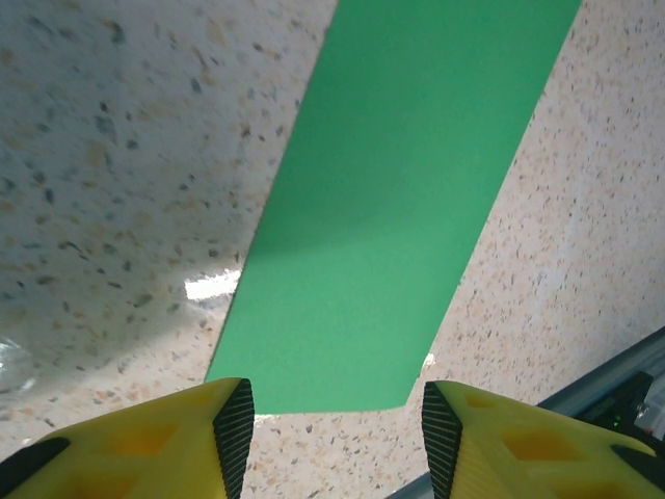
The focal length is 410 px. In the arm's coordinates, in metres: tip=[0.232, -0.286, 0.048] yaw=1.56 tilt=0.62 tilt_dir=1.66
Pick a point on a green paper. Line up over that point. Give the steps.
Green paper: pixel (395, 208)
Where the gripper would land: (264, 320)
Gap right in the image ≈ 0.050 m
Gap up in the image ≈ 0.027 m
Image right, in the arm's axes = (cos(yaw), sin(yaw)) = (cos(1.56), sin(1.56)) = (0.011, 1.000)
Image up, in the arm's axes = (-sin(yaw), cos(yaw)) = (-1.000, 0.011)
Move = gap right * image right + gap up * image up = 0.050 * (0.011, 1.000) + 0.027 * (-1.000, 0.011) = (-0.026, 0.050) m
Goal = tip + move = (0.232, -0.286) + (-0.026, 0.050) = (0.206, -0.236) m
Length of the move = sqrt((-0.026)^2 + 0.050^2) = 0.056 m
Lined up to begin with (within 0.02 m)? 0.056 >= 0.02, so no
